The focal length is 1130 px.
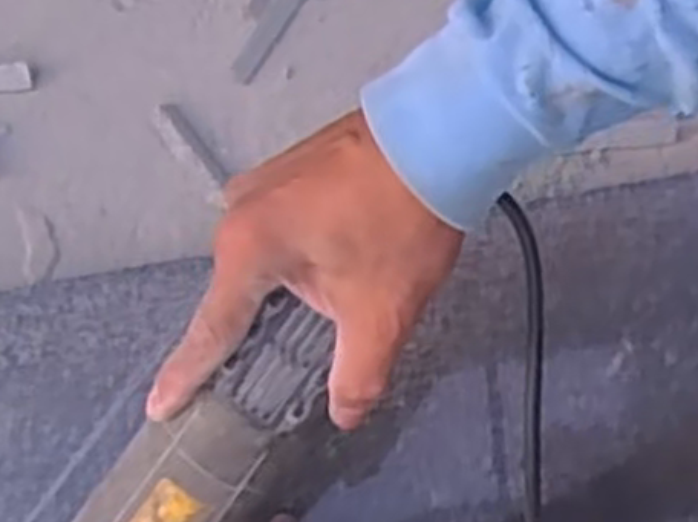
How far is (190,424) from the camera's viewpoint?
1.437ft

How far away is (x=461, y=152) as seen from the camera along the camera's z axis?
388 mm

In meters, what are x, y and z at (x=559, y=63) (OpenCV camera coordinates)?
(0.069, -0.065, 0.369)

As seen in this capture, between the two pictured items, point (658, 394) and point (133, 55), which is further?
point (133, 55)

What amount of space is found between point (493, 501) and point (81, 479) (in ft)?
0.65

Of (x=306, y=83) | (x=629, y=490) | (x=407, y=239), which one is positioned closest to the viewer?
(x=407, y=239)

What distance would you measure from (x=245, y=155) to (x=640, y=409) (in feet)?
0.81

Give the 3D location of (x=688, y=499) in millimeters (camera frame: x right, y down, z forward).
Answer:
(163, 115, 535)

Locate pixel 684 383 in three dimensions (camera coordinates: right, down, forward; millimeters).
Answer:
(166, 60, 551)

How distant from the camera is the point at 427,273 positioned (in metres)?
0.41

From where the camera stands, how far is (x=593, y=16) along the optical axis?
366 millimetres

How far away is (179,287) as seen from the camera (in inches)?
22.50

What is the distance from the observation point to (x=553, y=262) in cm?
56.9

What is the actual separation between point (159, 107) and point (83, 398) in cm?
16.9

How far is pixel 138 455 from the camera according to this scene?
0.44m

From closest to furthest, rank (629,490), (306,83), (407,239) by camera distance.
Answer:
(407,239) → (629,490) → (306,83)

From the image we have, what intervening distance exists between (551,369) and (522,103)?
0.21 meters

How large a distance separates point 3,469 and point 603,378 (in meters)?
0.29

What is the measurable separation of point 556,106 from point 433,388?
210mm

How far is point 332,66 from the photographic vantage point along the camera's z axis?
636mm

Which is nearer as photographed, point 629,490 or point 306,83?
point 629,490

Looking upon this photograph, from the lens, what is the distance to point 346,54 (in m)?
0.64

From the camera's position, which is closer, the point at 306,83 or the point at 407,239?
the point at 407,239
